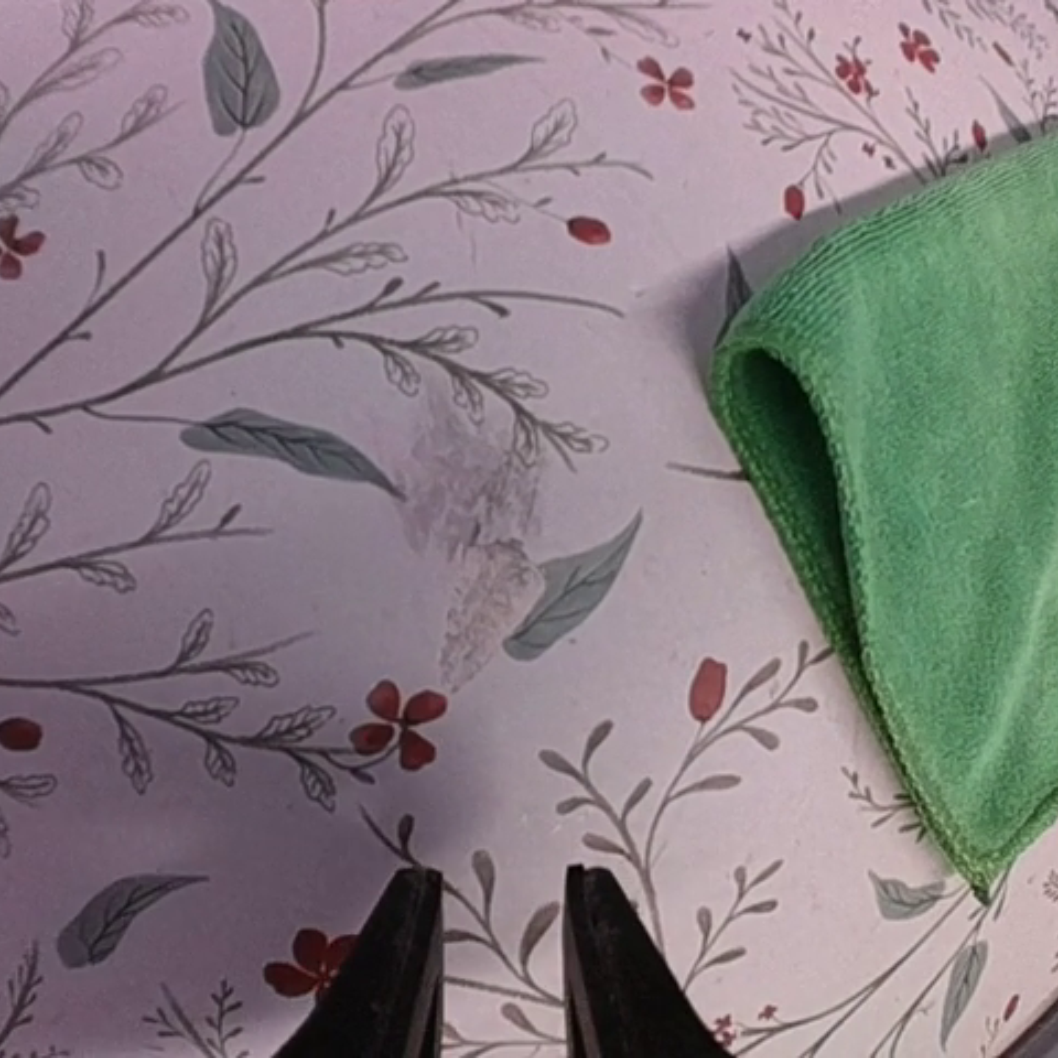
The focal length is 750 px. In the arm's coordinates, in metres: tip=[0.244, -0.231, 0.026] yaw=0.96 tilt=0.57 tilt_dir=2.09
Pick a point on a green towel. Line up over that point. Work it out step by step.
Green towel: at (962, 402)
Where the gripper would land: (469, 844)
Error right in the image ≈ 0.104 m
Error up in the image ≈ 0.079 m
Image right, in the arm's axes = (cos(yaw), sin(yaw)) = (cos(0.96), sin(0.96)) = (0.574, 0.819)
Image up, in the arm's axes = (-sin(yaw), cos(yaw)) = (-0.819, 0.574)
Move = error right × image right + error up × image up = 0.104 × (0.574, 0.819) + 0.079 × (-0.819, 0.574) = (-0.005, 0.131) m
Target = tip + move = (0.244, -0.231) + (-0.005, 0.131) = (0.239, -0.100) m
Distance to move = √((-0.005)² + 0.131²) = 0.131 m
Already lined up (within 0.02 m)? 0.131 ≥ 0.02, so no
